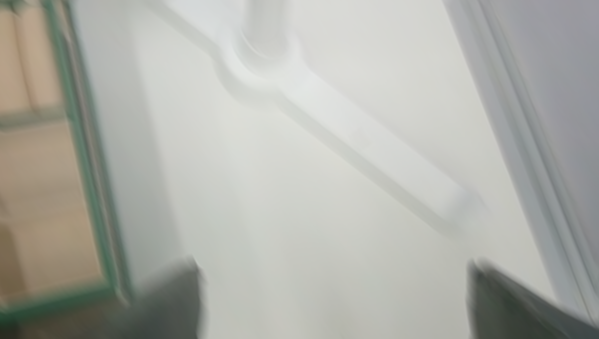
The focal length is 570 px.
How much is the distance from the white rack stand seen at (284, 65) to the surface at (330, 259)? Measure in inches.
~5.2 inches
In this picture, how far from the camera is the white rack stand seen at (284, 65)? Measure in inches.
~15.2 inches
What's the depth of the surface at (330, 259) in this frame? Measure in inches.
~14.4 inches
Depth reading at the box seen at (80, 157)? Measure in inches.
~11.6 inches
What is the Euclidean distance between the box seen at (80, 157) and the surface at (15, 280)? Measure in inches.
~2.7 inches
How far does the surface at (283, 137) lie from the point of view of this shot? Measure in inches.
~15.6 inches
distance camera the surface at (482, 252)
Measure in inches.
~15.4 inches
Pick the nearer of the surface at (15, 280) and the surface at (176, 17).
The surface at (15, 280)
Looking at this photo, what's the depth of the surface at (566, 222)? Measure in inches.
~17.7 inches
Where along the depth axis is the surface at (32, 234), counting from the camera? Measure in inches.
~11.6 inches
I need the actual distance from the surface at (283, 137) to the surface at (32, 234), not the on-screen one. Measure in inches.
~6.7 inches
